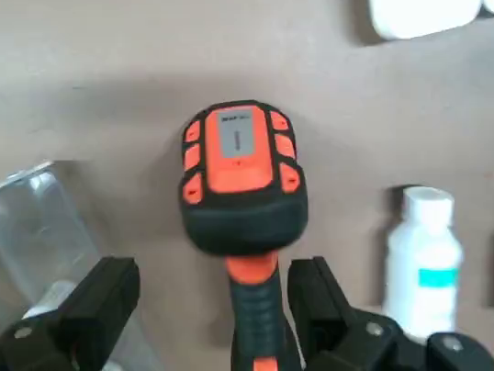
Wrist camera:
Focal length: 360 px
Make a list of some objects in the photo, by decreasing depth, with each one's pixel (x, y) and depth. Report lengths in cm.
1. white plastic object: [59, 291], 27.1 cm
2. white plastic bottle: [424, 260], 22.8 cm

